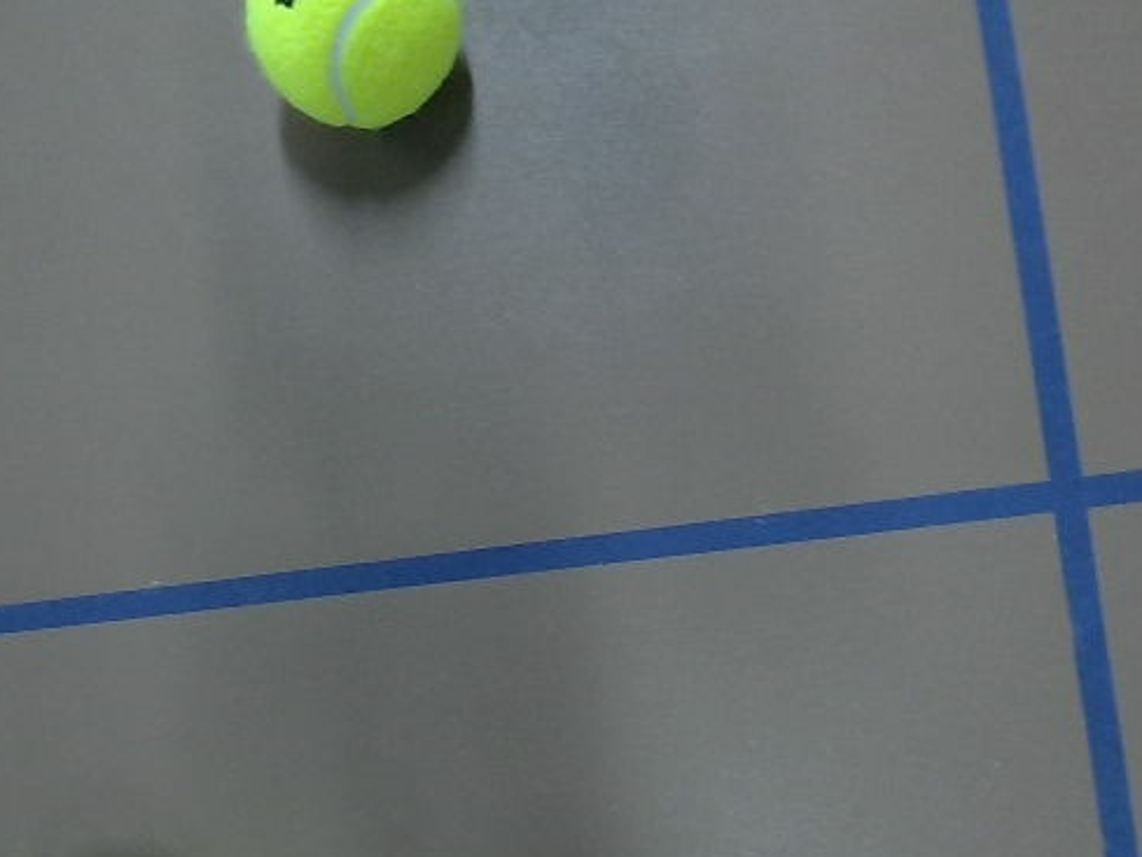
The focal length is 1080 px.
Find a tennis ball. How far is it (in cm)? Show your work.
Location: (351, 36)
Edge pixels: (248, 42), (458, 42)
Span in the image = 458 − 248 = 210 px
True span ≈ 6.5 cm
Depth = focal length × true span / span in the image = 1080 × 6.5 / 210 = 33.4 cm
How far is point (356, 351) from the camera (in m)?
0.38
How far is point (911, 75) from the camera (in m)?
0.35
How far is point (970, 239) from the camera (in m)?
0.35
